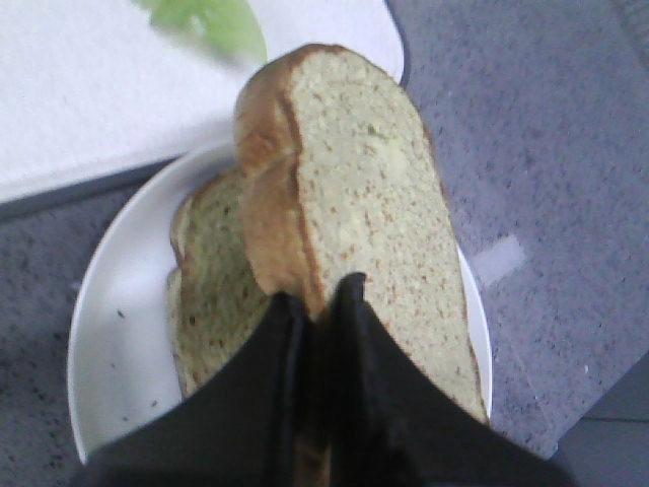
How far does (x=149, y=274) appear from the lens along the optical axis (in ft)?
0.62

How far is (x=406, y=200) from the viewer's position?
15.8 centimetres

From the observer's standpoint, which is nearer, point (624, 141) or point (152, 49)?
point (152, 49)

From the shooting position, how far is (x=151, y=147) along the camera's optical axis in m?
0.20

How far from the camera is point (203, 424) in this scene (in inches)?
2.60

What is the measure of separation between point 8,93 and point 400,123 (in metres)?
0.14

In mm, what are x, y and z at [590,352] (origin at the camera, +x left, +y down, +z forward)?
(-159, 79, 300)

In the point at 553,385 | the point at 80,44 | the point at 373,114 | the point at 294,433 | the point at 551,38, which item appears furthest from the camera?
the point at 551,38

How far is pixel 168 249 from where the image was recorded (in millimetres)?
195

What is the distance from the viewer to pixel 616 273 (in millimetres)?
332

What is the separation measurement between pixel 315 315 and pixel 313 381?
0.56 inches

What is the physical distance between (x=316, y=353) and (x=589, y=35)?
398 mm

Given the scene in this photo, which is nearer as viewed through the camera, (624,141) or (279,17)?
(279,17)

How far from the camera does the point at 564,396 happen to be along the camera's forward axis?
28.1cm

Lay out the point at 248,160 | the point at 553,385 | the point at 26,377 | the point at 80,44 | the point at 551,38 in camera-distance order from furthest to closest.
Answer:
the point at 551,38, the point at 553,385, the point at 80,44, the point at 26,377, the point at 248,160

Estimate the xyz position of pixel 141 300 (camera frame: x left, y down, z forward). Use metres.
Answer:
(0.069, 0.030, 0.188)

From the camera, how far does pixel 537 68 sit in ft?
1.16

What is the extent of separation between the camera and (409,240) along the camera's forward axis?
0.16 meters

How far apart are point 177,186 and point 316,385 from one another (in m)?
0.11

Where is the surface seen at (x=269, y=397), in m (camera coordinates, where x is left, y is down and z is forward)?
(0.008, 0.026, 0.073)

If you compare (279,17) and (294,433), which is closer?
(294,433)

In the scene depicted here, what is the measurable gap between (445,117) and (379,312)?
0.19m

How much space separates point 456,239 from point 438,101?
8.5 cm
